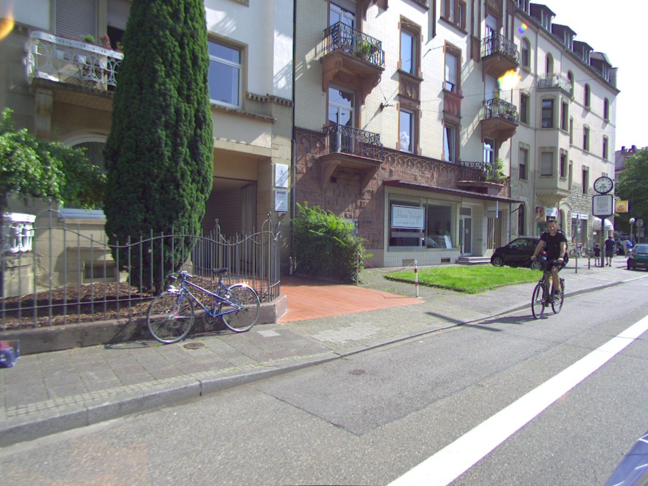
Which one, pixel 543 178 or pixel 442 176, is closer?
pixel 442 176

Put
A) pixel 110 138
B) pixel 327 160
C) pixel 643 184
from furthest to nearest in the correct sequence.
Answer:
pixel 643 184 > pixel 327 160 > pixel 110 138

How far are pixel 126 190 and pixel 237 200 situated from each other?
10645 millimetres

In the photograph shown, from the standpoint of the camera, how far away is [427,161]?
19117 mm

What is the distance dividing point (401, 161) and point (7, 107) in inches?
589

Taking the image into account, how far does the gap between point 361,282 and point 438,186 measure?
859 cm

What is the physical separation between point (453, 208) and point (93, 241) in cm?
1883

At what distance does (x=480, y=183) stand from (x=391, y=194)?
5.84 metres

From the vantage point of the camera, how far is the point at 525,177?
2562 cm

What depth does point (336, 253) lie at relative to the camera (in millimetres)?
12253

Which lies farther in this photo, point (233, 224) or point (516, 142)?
point (516, 142)

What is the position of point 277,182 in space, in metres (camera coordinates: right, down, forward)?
(-1.57, -1.99, 13.58)

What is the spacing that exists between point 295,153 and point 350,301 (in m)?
7.11

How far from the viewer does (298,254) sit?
13.6m

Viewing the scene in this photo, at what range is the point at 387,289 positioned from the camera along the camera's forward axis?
34.9 ft

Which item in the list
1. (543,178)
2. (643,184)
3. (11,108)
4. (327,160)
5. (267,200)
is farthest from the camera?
(643,184)

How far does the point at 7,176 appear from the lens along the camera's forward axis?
5.17 m

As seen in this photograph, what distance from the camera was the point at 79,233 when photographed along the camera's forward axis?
5034 mm

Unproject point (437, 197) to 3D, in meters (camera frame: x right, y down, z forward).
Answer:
(5.55, -2.17, 19.63)

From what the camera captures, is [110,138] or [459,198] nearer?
[110,138]

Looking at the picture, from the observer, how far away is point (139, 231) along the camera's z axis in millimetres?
5931

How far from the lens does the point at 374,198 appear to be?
1687 cm

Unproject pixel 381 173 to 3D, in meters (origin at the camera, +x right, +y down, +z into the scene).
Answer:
(2.45, -2.82, 17.08)
